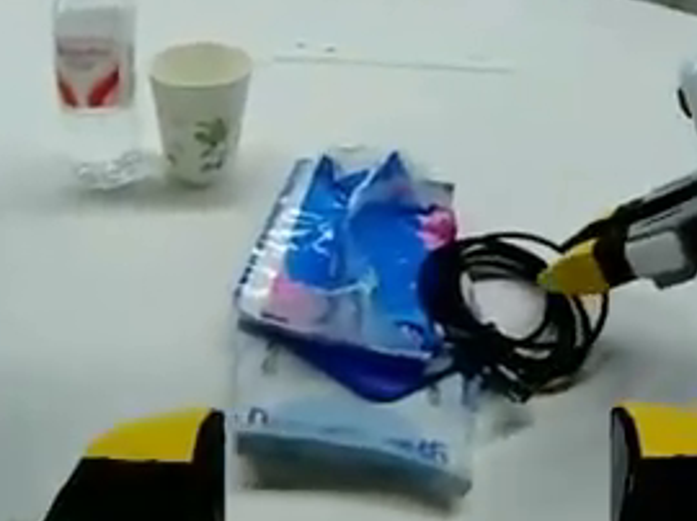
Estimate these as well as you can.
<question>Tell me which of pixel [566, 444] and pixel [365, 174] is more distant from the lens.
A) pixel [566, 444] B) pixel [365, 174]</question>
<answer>B) pixel [365, 174]</answer>
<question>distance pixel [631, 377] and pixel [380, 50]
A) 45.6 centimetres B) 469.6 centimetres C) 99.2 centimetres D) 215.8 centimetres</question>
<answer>A) 45.6 centimetres</answer>
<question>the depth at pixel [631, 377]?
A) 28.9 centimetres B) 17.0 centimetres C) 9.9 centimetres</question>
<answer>A) 28.9 centimetres</answer>
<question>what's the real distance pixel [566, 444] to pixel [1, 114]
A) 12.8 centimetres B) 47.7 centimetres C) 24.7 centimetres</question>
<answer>B) 47.7 centimetres</answer>
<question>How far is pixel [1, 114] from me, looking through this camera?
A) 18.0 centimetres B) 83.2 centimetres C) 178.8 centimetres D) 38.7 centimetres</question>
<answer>D) 38.7 centimetres</answer>
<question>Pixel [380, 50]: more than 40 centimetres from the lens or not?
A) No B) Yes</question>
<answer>B) Yes</answer>
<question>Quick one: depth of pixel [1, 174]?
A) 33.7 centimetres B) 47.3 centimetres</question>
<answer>A) 33.7 centimetres</answer>
